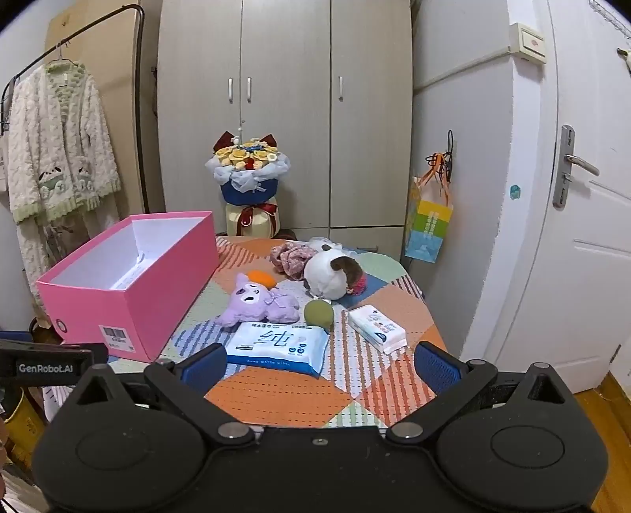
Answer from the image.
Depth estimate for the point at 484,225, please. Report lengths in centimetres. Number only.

67

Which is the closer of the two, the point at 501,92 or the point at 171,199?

point at 501,92

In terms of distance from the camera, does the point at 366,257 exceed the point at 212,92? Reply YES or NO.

NO

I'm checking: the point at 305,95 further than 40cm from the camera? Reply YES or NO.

YES

